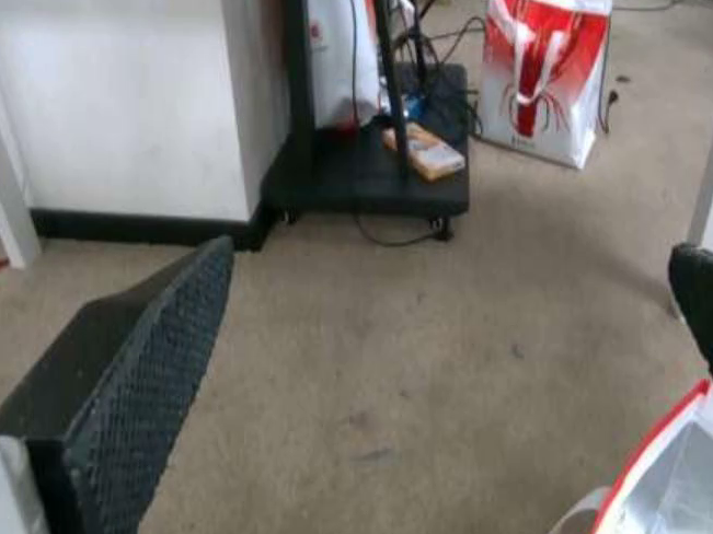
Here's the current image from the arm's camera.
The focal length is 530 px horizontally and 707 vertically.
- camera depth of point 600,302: 90.6 centimeters
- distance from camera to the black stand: 113.0 centimeters
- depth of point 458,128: 123.9 centimeters
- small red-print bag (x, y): 545,70
